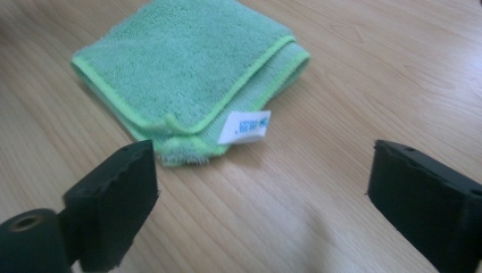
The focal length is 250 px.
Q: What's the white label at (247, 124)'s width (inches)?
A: 0.7 inches
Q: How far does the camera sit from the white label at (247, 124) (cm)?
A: 14.7 centimeters
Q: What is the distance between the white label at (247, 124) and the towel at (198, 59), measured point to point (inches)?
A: 2.5 inches
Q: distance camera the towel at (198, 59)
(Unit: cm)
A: 17.2 centimeters
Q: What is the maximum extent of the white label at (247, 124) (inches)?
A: 1.0 inches
